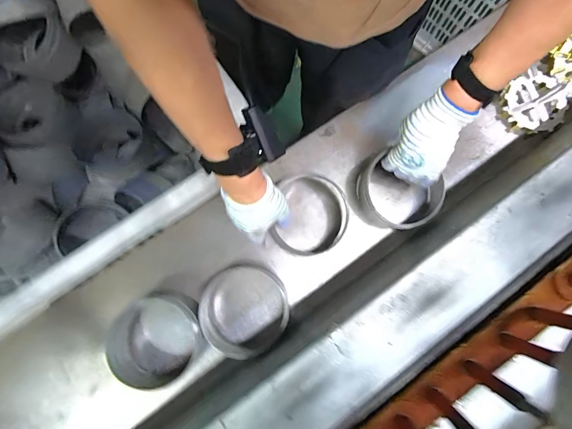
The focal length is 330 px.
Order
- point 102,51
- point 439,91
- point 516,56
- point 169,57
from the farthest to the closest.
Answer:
point 102,51 > point 439,91 > point 516,56 > point 169,57

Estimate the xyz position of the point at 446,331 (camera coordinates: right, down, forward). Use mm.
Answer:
(194, 141, 384)

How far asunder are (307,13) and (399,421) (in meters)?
0.471

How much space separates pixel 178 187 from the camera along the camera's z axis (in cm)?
48.1

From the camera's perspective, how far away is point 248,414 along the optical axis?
15.22 inches

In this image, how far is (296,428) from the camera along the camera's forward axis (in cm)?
38.1

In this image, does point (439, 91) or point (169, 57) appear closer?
point (169, 57)

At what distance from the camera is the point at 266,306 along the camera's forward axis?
0.576m

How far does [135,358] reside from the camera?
0.551 meters

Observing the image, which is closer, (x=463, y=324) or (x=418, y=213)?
(x=463, y=324)

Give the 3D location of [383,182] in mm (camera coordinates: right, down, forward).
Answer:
(184, -60, 605)

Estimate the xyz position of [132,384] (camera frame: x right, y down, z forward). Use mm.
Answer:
(-234, 263, 536)

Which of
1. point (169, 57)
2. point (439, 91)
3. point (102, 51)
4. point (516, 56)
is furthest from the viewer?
point (102, 51)

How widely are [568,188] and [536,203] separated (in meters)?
0.058

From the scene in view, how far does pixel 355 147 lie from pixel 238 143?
0.309 meters

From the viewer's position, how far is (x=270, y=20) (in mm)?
435

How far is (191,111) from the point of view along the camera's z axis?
0.324 meters

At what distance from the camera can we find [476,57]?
1.259 feet

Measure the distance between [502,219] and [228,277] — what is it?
42.9 centimetres

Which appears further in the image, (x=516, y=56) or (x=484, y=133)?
(x=484, y=133)

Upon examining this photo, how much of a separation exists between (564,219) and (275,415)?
1.446ft

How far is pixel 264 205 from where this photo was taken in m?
0.437

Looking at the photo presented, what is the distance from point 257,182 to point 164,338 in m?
0.345
